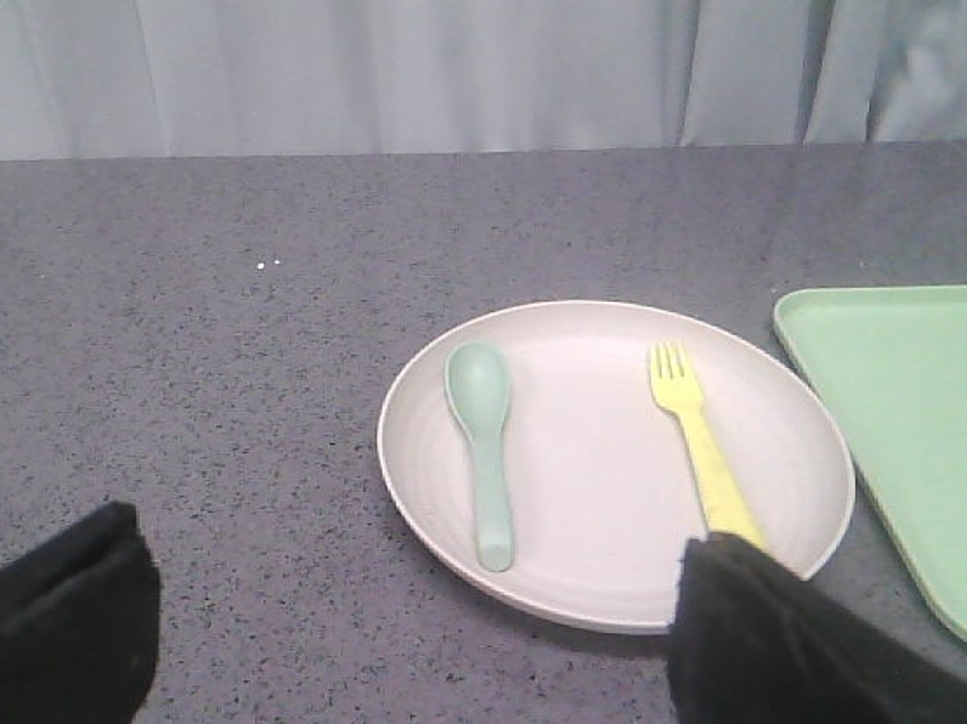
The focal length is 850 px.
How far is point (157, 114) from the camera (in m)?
0.722
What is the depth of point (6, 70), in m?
0.696
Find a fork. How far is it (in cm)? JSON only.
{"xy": [676, 391], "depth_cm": 47.1}
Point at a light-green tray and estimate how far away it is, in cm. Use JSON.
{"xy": [898, 358], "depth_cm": 50.3}
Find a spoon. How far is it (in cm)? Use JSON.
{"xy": [475, 365], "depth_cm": 47.3}
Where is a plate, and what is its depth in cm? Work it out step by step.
Location: (603, 498)
Edge pixels: (379, 420), (849, 514)
Size in the image = sqrt((849 - 379)**2 + (514 - 420)**2) = 479 px
Physical size ~ 21.8 cm
Distance = focal length * physical size / size in the image = 850 * 21.8 / 479 = 38.7 cm
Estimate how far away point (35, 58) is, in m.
0.689
